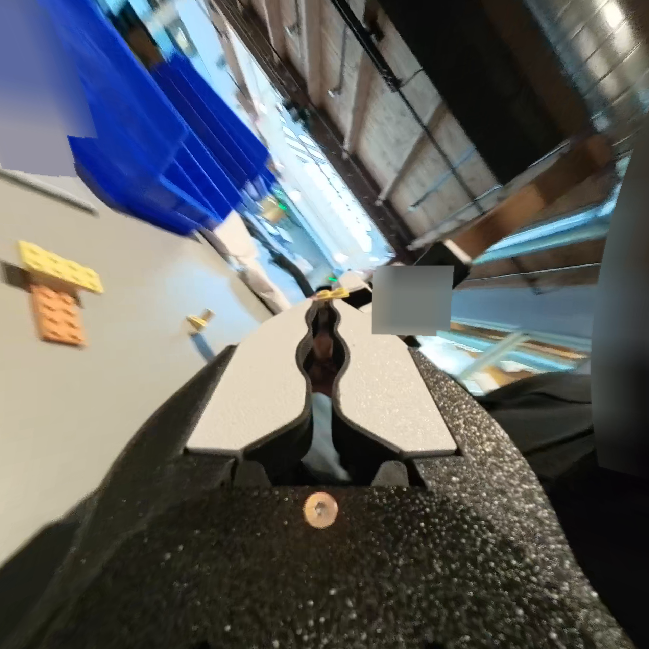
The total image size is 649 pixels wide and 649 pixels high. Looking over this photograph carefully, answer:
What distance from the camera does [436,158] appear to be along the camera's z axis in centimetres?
385.5

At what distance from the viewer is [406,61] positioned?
10.133 ft

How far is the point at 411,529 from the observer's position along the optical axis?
0.153ft

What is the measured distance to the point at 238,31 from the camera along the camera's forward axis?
16.404ft

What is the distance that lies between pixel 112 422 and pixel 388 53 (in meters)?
4.614

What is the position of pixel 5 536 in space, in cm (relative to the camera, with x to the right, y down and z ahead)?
(-8.9, 5.9, 7.6)

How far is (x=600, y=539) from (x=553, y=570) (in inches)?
9.04

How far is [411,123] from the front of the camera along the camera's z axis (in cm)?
380.8

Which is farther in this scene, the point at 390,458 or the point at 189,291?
the point at 189,291

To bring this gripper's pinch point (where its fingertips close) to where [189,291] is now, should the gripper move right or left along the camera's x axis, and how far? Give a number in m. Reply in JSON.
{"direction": "left", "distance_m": 0.144}

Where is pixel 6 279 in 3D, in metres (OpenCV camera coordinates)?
(-0.145, -0.020, 0.124)

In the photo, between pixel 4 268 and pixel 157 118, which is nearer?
pixel 4 268

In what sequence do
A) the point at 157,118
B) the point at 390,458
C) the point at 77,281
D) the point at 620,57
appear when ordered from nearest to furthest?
the point at 390,458
the point at 77,281
the point at 157,118
the point at 620,57

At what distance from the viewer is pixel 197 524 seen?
47 mm

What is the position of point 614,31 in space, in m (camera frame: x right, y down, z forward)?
(1.320, -1.335, 1.240)

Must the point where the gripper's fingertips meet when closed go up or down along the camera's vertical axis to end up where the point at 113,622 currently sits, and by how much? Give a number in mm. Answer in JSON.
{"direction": "down", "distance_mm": 52}

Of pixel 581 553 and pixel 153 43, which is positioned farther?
pixel 153 43

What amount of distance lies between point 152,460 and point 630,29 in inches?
90.42

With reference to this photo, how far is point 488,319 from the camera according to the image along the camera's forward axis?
3494 millimetres

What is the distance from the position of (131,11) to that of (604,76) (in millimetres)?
3045

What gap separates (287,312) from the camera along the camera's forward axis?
0.114m

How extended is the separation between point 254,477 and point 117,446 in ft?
0.326

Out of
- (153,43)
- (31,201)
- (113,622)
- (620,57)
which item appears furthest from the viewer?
(153,43)

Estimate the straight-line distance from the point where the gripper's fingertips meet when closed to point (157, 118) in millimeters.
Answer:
264

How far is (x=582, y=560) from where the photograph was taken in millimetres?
181

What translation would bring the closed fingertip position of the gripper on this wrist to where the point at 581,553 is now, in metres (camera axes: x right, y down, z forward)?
(0.174, 0.165, 0.041)

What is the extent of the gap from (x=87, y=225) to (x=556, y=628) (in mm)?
296
